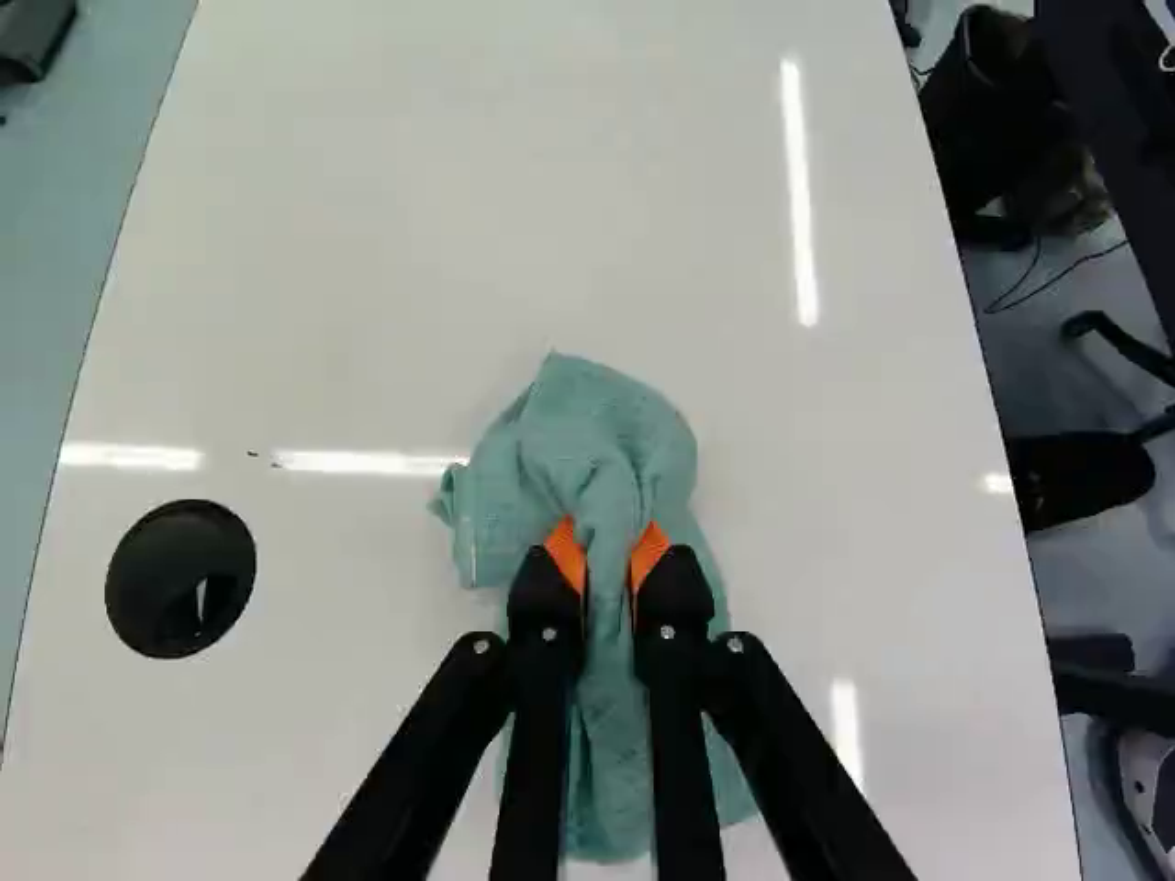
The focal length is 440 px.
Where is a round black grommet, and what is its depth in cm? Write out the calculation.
Position in the image: (180, 579)
Endpoints: (180, 500), (180, 657)
Size in pixels = 657 - 500 = 157 px
Physical size ≈ 9.1 cm
Distance = focal length · physical size / size in pixels = 440 · 9.1 / 157 = 25.5 cm
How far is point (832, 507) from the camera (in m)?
0.27
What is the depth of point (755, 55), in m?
0.34
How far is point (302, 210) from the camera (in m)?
0.31
